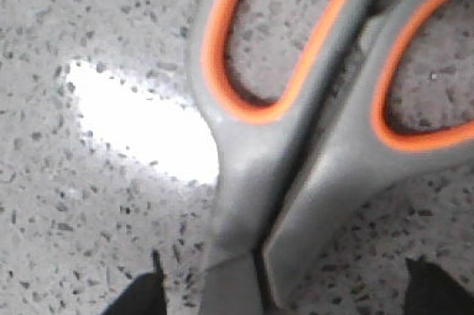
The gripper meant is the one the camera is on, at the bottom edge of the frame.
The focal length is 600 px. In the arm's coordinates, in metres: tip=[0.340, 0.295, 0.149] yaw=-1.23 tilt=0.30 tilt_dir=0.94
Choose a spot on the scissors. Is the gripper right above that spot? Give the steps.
Scissors: pixel (249, 224)
Going straight down, the gripper lands at: (306, 281)
Offset right in the image ~ -0.012 m
Offset up in the image ~ 0.013 m
Image right, in the arm's axes = (cos(yaw), sin(yaw)) = (cos(-1.23), sin(-1.23)) = (0.334, -0.942)
Image up, in the arm's axes = (-sin(yaw), cos(yaw)) = (0.942, 0.334)
Move = offset right * image right + offset up * image up = -0.012 * (0.334, -0.942) + 0.013 * (0.942, 0.334) = (0.008, 0.016) m
Target = tip + move = (0.340, 0.295) + (0.008, 0.016) = (0.348, 0.311) m
Length of the move = sqrt(0.008**2 + 0.016**2) = 0.018 m
Lined up (within 0.02 m)? 0.018 < 0.02, so yes
